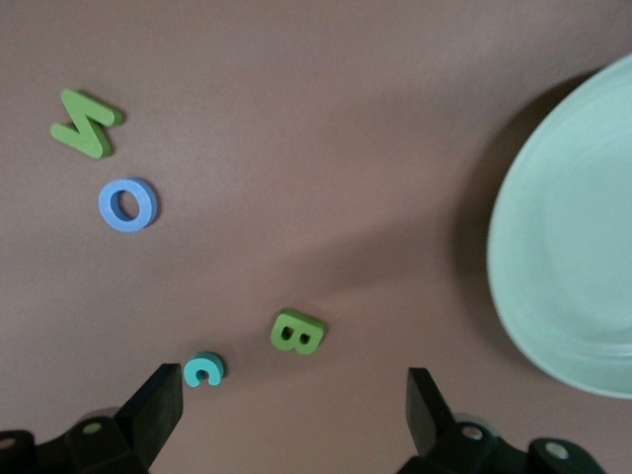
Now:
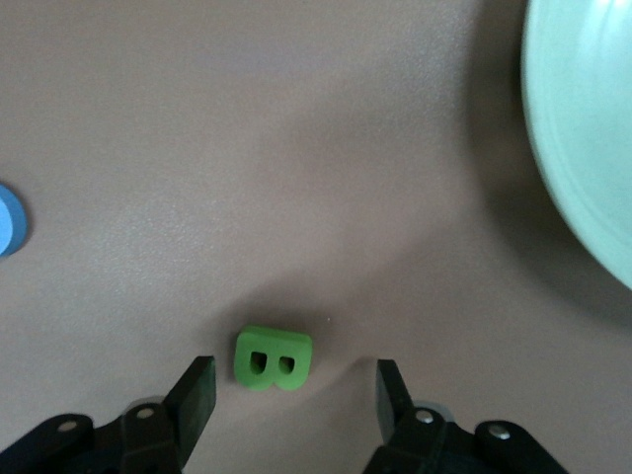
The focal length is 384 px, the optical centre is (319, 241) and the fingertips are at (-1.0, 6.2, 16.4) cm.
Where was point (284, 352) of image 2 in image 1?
[305, 331]
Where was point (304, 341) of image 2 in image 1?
[320, 326]
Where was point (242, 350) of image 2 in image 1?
[279, 324]
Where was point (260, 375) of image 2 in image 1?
[286, 341]
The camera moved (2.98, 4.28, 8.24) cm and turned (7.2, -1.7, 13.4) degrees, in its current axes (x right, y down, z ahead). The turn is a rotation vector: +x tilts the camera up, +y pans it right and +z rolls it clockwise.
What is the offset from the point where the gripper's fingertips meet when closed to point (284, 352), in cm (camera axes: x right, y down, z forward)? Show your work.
In image 1: (305, 331)
Lens distortion: small
Without the rotation = (305, 331) rotated by (-7.2, 1.7, -13.4) degrees = (344, 383)
Parallax in x = 344 - 284 = 60 px
Pixels from centre = 344 - 319 = 25 px
Depth = (focal length × move right - pixels from centre × move ahead) / parallax = (384 × 2.98 - 25 × 8.24) / 60 = (1144.32 - 206) / 60 = 938.32 / 60 = 15.6 cm
Right of the camera = (x - centre x) × depth / focal length = (284 - 319) × 15.6 / 384 = -1.4 cm
Down from the camera = (y - centre y) × depth / focal length = (352 - 241) × 15.6 / 384 = 4.5 cm
Offset = (right, down, depth) - fingertips = (-1.4, 4.5, 15.6) - (-1.0, 6.2, 16.4) = (-0.4, -1.7, -0.8) cm
Between the fingers? maybe
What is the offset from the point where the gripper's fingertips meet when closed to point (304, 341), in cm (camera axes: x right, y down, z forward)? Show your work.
In image 1: (320, 326)
Lens distortion: small
Without the rotation = (320, 326) rotated by (-7.2, 1.7, -13.4) degrees = (358, 374)
Parallax in x = 358 - 304 = 54 px
Pixels from centre = 358 - 319 = 39 px
Depth = (focal length × move right - pixels from centre × move ahead) / parallax = (384 × 2.98 - 39 × 8.24) / 54 = (1144.32 - 321.36) / 54 = 822.96 / 54 = 15.2 cm
Right of the camera = (x - centre x) × depth / focal length = (304 - 319) × 15.2 / 384 = -0.6 cm
Down from the camera = (y - centre y) × depth / focal length = (341 - 241) × 15.2 / 384 = 4.0 cm
Offset = (right, down, depth) - fingertips = (-0.6, 4.0, 15.2) - (-1.0, 6.2, 16.4) = (0.4, -2.2, -1.2) cm
Between the fingers? no
